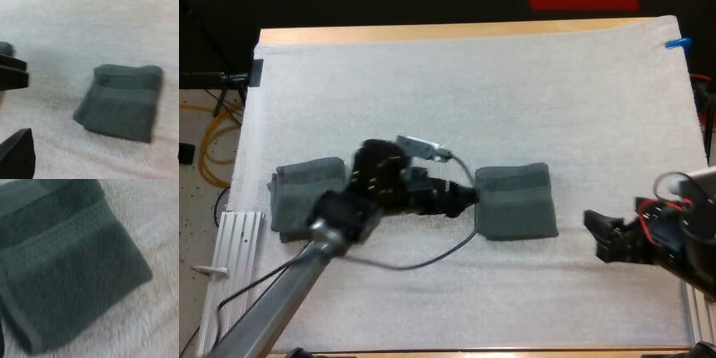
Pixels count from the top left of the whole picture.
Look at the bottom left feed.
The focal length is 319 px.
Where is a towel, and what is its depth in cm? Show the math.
Position in the image: (51, 250)
Endpoints: (13, 181), (93, 322)
Apparent size = sqrt((93 - 13)**2 + (322 - 181)**2) = 162 px
True size ~ 14.4 cm
Depth = focal length * true size / apparent size = 319 * 14.4 / 162 = 28.4 cm
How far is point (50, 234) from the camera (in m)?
0.288
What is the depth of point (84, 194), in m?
0.328
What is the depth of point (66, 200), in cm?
31.3
